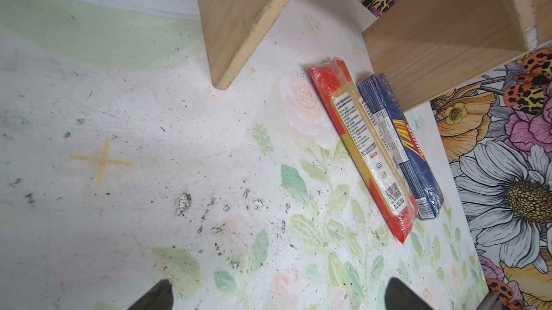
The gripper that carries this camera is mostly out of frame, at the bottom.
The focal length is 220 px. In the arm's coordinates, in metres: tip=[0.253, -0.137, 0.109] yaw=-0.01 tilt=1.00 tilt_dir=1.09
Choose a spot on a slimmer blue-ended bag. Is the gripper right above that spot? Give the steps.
Slimmer blue-ended bag: pixel (385, 111)
Going straight down, the gripper lands at: (205, 280)
Error right in the picture ≈ 0.280 m
Error up in the picture ≈ 0.244 m
Picture right, in the arm's axes = (cos(yaw), sin(yaw)) = (cos(-0.01), sin(-0.01)) = (1.000, -0.010)
Picture up, in the arm's axes = (-sin(yaw), cos(yaw)) = (0.010, 1.000)
Move = error right × picture right + error up × picture up = 0.280 × (1.000, -0.010) + 0.244 × (0.010, 1.000) = (0.282, 0.241) m
New position = tip + move = (0.253, -0.137) + (0.282, 0.241) = (0.535, 0.104) m
Length of the move = √(0.282² + 0.241²) = 0.371 m
Lined up (within 0.02 m)? 0.371 ≥ 0.02, so no
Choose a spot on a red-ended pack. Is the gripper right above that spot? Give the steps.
Red-ended pack: pixel (347, 108)
Going straight down, the gripper lands at: (205, 280)
Error right in the picture ≈ 0.170 m
Error up in the picture ≈ 0.206 m
Picture right, in the arm's axes = (cos(yaw), sin(yaw)) = (cos(-0.01), sin(-0.01)) = (1.000, -0.010)
Picture up, in the arm's axes = (-sin(yaw), cos(yaw)) = (0.010, 1.000)
Move = error right × picture right + error up × picture up = 0.170 × (1.000, -0.010) + 0.206 × (0.010, 1.000) = (0.172, 0.204) m
New position = tip + move = (0.253, -0.137) + (0.172, 0.204) = (0.425, 0.067) m
Length of the move = √(0.172² + 0.204²) = 0.267 m
Lined up (within 0.02 m)? 0.267 ≥ 0.02, so no
